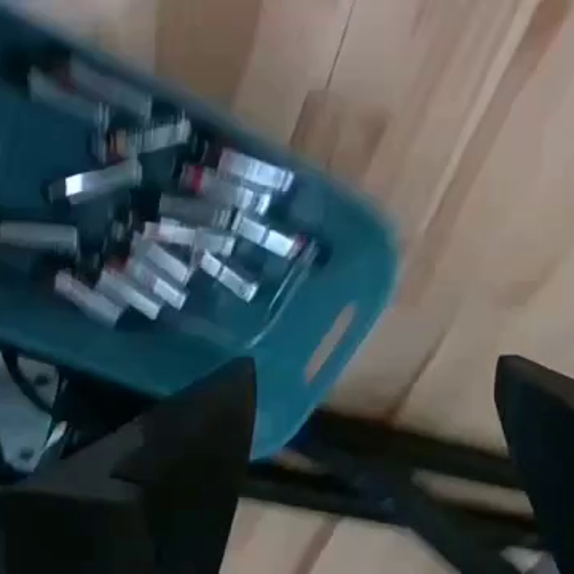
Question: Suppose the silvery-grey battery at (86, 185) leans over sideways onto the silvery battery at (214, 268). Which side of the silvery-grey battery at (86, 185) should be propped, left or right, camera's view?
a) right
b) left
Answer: a

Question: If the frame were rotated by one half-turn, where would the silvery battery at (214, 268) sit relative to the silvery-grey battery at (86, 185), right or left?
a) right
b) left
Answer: b

